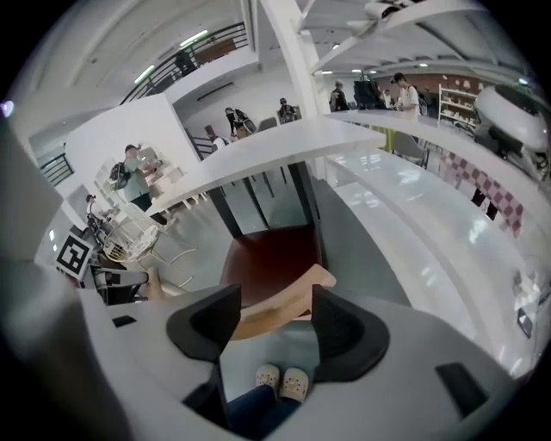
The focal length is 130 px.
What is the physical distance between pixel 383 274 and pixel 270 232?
27.96 inches

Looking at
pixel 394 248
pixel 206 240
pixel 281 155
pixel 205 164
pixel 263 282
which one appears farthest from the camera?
pixel 206 240

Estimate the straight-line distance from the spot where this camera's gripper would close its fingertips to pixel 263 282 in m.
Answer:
0.329

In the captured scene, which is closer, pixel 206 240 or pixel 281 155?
pixel 281 155

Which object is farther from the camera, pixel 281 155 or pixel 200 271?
pixel 200 271

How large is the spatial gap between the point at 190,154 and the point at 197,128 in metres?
2.575

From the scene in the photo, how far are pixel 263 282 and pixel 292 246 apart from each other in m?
0.166

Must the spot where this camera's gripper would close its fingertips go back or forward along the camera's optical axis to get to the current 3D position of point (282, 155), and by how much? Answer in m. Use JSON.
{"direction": "forward", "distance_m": 0.101}

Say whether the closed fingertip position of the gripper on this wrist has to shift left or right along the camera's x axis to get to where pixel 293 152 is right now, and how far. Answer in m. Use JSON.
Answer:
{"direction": "right", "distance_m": 0.035}

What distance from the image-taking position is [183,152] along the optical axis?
1.839m

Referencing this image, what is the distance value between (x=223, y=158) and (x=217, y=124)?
448.4 centimetres

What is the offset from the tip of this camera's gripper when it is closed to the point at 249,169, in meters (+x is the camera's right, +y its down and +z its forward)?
(-0.042, -0.147, 0.115)

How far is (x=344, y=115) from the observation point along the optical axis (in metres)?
0.645

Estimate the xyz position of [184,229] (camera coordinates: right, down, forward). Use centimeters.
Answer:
(-133.2, 11.4, 165.3)

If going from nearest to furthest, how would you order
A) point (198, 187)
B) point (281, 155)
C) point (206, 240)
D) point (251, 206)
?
point (281, 155)
point (198, 187)
point (206, 240)
point (251, 206)

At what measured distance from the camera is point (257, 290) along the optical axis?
38.2cm

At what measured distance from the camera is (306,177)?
428 mm

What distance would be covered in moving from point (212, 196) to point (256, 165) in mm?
353

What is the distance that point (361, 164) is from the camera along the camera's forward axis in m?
0.903

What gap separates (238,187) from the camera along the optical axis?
2.089 m

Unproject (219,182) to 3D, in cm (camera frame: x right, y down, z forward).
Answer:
(-11.2, -7.8, 24.0)

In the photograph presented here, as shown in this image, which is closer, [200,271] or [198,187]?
[198,187]

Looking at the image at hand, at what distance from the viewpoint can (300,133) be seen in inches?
12.56

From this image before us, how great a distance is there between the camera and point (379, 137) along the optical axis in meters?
0.159

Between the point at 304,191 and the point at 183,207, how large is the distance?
274.5 centimetres

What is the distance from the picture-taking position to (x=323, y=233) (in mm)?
955

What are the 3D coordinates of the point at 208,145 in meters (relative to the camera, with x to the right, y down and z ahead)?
(-1.902, -2.145, 3.094)
